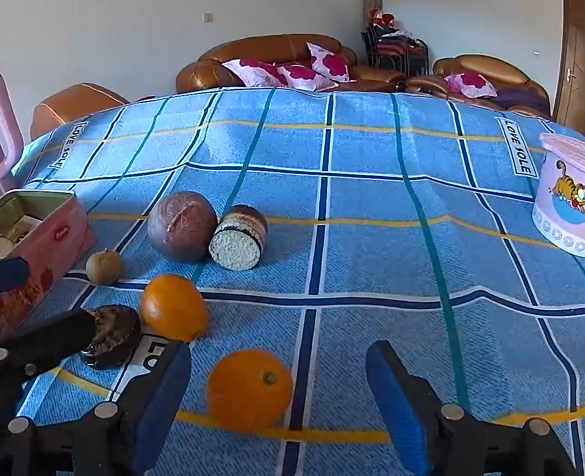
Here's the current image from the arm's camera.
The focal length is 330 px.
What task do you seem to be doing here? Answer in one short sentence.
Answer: I seem to be reaching to pick up one of the small round items in front of me.
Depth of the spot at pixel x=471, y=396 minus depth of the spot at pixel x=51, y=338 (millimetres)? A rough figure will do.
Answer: The gap is 29 millimeters.
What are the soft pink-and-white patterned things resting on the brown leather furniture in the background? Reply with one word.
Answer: Cushions
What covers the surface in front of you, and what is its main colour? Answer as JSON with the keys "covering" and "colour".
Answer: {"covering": "cloth", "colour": "blue"}
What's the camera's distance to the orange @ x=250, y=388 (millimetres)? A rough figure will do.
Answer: About 109 millimeters from the camera.
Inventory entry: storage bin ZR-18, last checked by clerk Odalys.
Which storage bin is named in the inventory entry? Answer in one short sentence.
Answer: The storage bin is ZR-18.
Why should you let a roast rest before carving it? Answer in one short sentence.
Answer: Resting helps the meat hold on to its juices when it is cut.
